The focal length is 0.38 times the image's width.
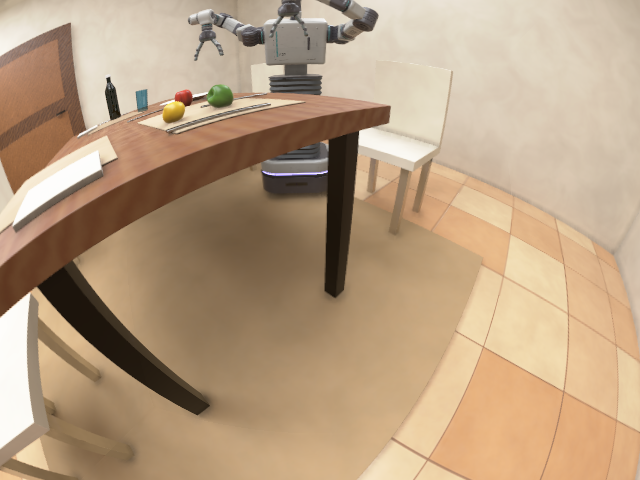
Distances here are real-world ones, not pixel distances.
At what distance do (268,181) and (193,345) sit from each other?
3.579 feet

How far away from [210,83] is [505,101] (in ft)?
13.329

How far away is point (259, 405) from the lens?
63.7 cm

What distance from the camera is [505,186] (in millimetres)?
1846

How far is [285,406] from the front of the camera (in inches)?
25.22

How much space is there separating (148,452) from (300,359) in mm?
650

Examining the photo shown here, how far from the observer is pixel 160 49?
2.273 meters

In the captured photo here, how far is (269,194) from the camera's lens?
164.6 cm

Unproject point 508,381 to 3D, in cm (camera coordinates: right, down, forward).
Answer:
(72.6, 54.5, 64.0)

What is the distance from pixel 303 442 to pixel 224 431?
0.245m

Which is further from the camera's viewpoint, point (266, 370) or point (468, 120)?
point (468, 120)

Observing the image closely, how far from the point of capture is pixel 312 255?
46.45 inches

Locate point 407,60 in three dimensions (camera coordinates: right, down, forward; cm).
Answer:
(85.8, -176.1, 186.2)

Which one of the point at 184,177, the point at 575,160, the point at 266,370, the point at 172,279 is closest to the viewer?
the point at 184,177

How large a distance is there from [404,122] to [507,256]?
40.13 inches

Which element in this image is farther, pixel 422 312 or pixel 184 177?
pixel 422 312

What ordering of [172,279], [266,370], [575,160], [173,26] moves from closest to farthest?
[266,370] < [172,279] < [575,160] < [173,26]

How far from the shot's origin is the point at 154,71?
7.903 feet

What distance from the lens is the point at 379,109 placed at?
0.522 m

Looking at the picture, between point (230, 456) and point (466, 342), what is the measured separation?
0.932m

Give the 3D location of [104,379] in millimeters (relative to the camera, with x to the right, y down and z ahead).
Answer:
(-852, 552, 593)

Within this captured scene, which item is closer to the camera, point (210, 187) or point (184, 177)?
point (184, 177)

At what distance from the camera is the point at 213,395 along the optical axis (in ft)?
2.119
